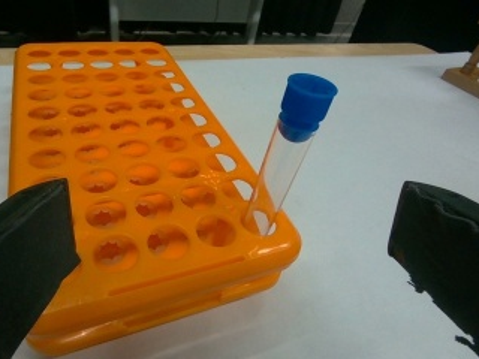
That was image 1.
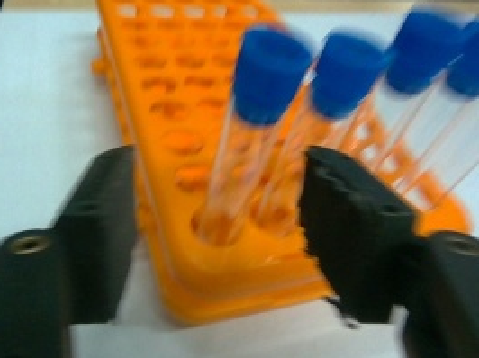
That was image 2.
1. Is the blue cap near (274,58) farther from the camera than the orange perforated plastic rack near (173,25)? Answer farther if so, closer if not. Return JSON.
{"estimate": "closer"}
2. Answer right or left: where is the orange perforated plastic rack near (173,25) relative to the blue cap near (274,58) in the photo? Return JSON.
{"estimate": "left"}
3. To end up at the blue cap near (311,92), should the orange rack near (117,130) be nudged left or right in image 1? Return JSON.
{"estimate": "right"}
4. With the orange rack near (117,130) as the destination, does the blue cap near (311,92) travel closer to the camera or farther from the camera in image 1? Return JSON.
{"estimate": "farther"}
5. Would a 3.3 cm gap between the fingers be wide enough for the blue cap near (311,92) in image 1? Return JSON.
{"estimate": true}
